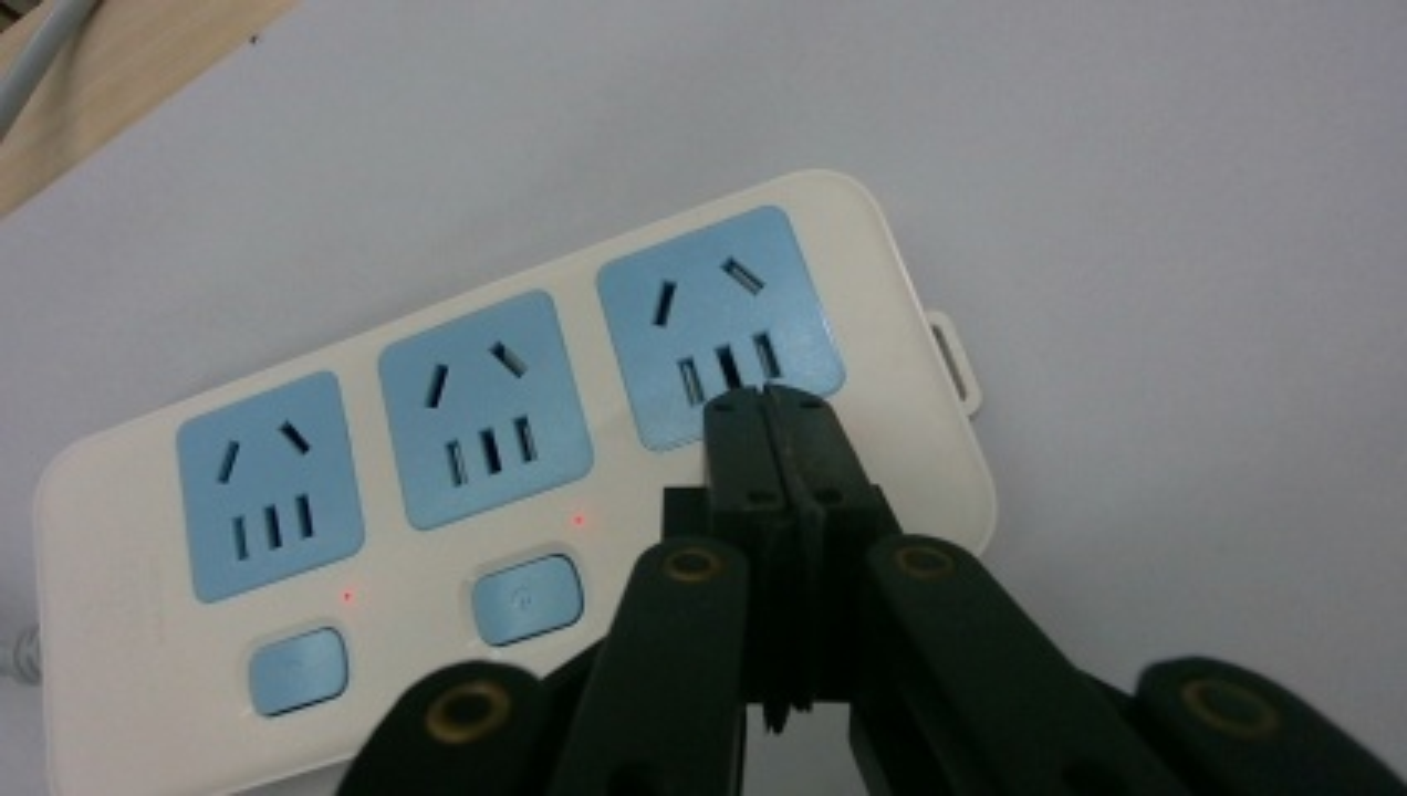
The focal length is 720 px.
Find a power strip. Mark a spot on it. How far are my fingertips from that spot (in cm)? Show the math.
Where the fingertips would meet: pixel (765, 446), depth ~ 11.4 cm
Power strip: pixel (502, 482), depth ~ 11.8 cm
Ahead = object depth - fingertip depth = 11.8 - 11.4 = 0.4 cm
Right of the fingertips ~ -4.3 cm
Down from the fingertips ~ 0.6 cm
Distance = sqrt(ahead**2 + right**2 + down**2) = sqrt(0.4**2 + (-4.3)**2 + 0.6**2) = 4.4 cm
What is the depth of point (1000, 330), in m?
0.140
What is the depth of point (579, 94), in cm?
16.9
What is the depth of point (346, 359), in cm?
12.9
